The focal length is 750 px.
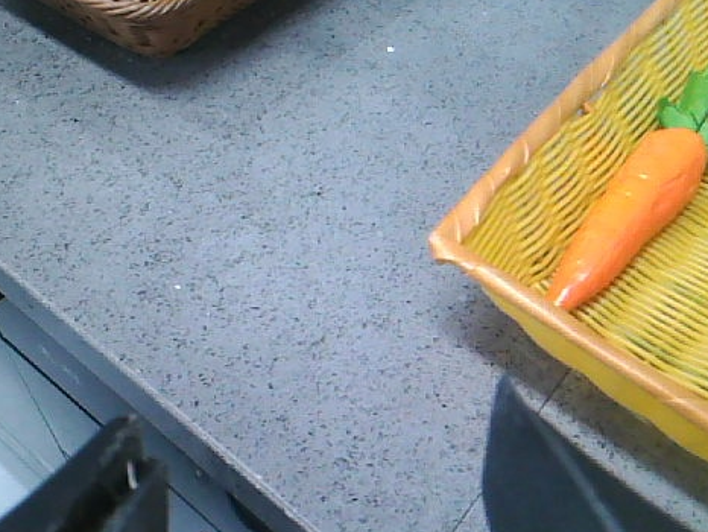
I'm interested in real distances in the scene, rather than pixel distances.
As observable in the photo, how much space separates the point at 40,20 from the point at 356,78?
226mm

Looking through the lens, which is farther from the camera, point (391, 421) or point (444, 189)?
point (444, 189)

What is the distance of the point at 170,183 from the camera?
0.424 metres

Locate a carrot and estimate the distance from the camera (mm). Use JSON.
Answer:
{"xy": [629, 216], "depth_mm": 382}

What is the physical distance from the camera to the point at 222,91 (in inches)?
18.82

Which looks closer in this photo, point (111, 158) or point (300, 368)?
point (300, 368)

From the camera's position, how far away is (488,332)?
1.234 ft

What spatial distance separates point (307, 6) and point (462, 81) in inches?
5.14

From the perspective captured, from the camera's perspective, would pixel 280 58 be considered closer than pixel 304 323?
No

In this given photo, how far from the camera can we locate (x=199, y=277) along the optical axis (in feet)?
1.261

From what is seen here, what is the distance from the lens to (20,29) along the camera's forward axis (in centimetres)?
50.5

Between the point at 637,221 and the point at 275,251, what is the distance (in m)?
0.183

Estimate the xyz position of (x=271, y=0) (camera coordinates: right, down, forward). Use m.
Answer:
(-0.061, -0.194, 0.544)

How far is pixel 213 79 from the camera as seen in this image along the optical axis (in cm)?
48.5

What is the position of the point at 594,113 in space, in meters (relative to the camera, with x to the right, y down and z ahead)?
(0.128, -0.081, 0.409)

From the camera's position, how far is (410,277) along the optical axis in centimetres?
39.5

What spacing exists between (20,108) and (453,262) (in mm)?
302

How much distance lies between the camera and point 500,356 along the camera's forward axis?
0.369m
